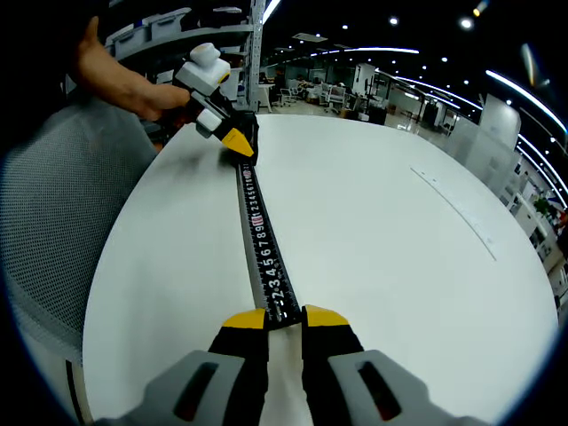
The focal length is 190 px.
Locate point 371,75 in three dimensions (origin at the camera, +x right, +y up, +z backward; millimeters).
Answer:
(2606, 4507, -4188)

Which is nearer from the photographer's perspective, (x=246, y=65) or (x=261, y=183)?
(x=261, y=183)

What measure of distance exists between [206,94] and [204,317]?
292 mm

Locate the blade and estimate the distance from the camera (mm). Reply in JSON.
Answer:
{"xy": [264, 253], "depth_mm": 153}

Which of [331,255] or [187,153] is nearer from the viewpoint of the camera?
[331,255]

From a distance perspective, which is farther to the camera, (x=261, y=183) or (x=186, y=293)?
(x=261, y=183)

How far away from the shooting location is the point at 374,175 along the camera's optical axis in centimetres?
31.4

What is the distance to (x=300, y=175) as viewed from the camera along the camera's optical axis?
11.16 inches

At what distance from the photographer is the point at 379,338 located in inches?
4.54

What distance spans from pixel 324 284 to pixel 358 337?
5.6 cm

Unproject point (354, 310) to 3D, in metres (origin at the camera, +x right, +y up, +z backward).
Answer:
(0.054, -0.075, -0.135)

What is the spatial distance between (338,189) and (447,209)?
234 millimetres

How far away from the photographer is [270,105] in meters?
4.28

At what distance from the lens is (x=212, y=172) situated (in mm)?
276

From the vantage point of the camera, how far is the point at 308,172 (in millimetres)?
293

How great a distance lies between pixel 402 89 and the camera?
4.01 metres

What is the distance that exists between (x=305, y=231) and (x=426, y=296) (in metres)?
0.15

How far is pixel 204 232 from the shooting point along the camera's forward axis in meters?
0.18
